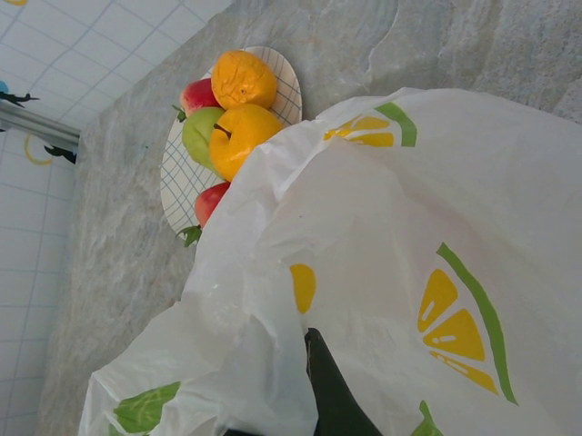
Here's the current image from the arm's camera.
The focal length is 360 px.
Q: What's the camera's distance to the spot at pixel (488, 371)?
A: Approx. 18.4 cm.
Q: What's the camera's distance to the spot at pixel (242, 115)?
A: Approx. 32.4 cm.
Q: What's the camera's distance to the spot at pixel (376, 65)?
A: Approx. 33.2 cm.
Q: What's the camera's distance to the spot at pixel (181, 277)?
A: Approx. 45.3 cm.
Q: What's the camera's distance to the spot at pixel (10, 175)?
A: Approx. 74.0 cm.
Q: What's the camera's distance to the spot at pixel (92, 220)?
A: Approx. 66.5 cm.
